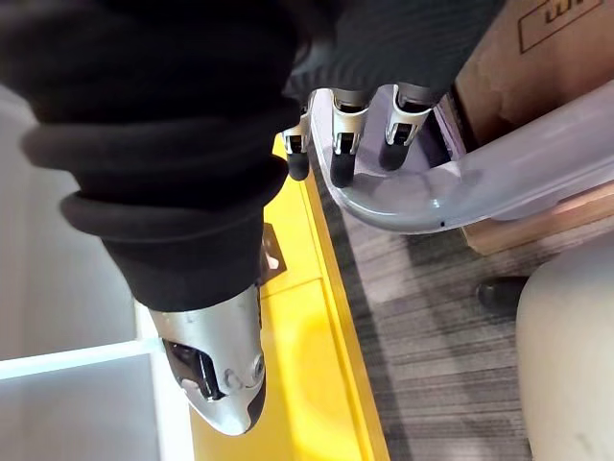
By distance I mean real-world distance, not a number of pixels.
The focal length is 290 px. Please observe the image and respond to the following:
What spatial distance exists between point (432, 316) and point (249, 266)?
2.027 ft

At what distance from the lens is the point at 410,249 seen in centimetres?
63.5

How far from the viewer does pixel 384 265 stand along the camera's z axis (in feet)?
2.175

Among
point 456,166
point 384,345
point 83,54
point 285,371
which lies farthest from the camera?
point 384,345

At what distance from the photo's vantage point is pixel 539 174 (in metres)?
0.118

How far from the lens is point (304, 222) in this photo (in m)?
0.538

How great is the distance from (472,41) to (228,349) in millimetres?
88

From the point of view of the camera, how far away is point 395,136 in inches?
5.16

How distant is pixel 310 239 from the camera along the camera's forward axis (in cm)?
53.0

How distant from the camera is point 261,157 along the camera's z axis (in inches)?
2.15

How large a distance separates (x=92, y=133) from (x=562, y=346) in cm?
16.4

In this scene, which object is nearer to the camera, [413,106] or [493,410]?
[413,106]

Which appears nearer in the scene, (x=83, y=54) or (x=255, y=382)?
(x=83, y=54)

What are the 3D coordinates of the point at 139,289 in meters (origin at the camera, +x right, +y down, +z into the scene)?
(-0.031, 0.009, 0.056)

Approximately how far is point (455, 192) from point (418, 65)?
7.8 centimetres

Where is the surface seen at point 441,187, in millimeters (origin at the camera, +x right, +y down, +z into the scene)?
(66, -25, 136)

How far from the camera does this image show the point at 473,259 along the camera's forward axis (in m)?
0.562

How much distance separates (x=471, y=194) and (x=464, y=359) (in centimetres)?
53.8

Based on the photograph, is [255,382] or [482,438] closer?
[255,382]

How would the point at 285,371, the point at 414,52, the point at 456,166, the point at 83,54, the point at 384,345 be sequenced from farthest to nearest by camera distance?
the point at 384,345
the point at 285,371
the point at 456,166
the point at 414,52
the point at 83,54

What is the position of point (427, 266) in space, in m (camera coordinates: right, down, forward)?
(0.265, 0.054, 0.610)

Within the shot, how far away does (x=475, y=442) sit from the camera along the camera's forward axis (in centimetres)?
52.3

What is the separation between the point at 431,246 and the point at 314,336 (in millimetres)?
315
